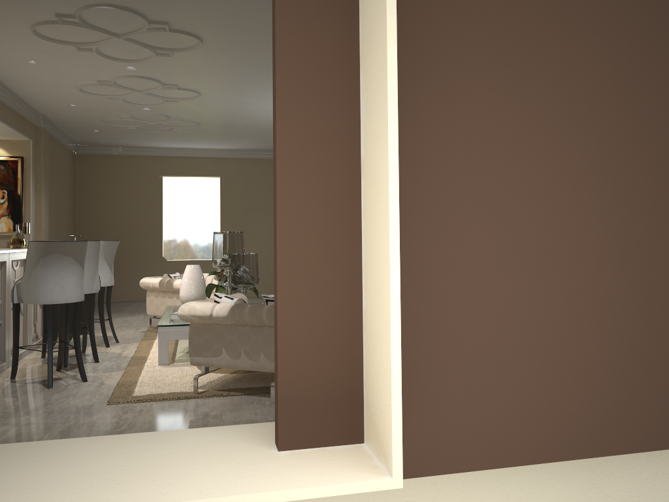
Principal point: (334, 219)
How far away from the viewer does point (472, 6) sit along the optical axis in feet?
3.25

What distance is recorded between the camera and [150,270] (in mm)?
9045

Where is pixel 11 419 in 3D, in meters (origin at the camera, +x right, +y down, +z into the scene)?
(-1.70, 1.05, 3.05)

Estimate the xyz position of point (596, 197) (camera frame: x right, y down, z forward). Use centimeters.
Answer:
(47, -4, 103)

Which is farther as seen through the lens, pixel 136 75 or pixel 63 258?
pixel 136 75

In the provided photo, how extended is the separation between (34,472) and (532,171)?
91 centimetres

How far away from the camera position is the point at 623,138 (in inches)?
41.4

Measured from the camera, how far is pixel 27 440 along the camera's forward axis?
271cm

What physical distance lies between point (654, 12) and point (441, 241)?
1.98 ft

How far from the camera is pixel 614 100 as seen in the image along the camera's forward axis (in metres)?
1.05

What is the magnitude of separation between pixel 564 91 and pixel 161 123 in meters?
6.73

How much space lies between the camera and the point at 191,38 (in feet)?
13.6

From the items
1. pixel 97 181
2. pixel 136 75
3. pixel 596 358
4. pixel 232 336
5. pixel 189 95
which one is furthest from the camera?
pixel 97 181

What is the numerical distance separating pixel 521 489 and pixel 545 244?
493 mm

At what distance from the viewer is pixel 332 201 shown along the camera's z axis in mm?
922

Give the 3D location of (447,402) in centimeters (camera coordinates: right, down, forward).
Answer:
(19, 30, 96)

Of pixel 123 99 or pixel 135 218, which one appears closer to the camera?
pixel 123 99

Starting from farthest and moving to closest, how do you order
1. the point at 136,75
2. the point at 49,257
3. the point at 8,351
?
the point at 136,75 → the point at 8,351 → the point at 49,257

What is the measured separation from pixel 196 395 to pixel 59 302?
1.13 m

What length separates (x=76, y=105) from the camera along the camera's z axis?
618 cm

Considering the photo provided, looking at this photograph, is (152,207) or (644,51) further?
(152,207)

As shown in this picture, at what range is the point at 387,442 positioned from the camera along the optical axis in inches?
31.7

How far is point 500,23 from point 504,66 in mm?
75
